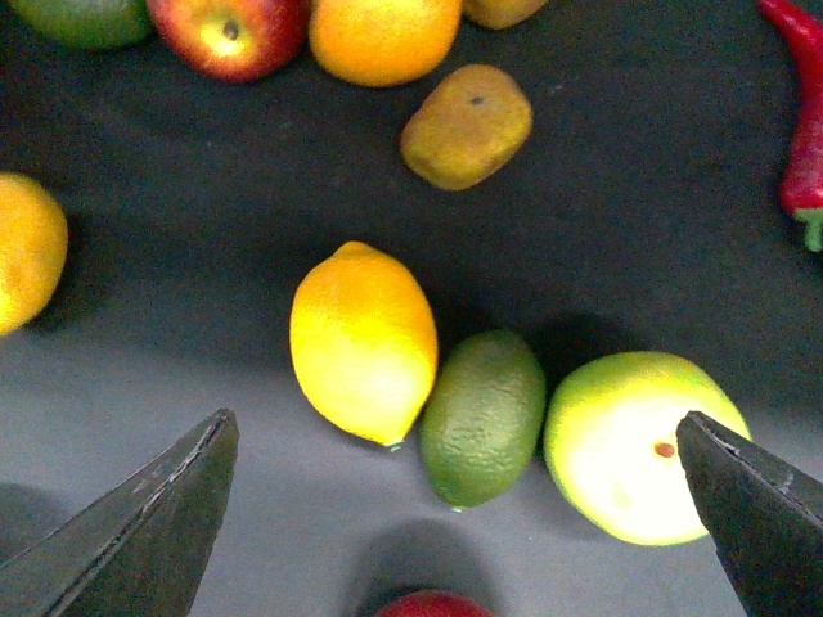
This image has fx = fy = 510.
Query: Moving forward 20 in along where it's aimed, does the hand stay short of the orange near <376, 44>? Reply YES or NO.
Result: NO
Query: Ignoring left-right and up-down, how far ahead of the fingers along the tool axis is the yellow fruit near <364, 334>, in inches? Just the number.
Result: 3.8
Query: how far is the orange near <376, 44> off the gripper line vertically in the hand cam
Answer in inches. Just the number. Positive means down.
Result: -2.3
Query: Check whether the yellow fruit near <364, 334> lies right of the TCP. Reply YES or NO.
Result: NO
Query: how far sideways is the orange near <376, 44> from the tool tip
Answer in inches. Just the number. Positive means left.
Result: 1.0
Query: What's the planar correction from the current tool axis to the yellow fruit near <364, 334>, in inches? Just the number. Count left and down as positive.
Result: (1.1, 1.6)
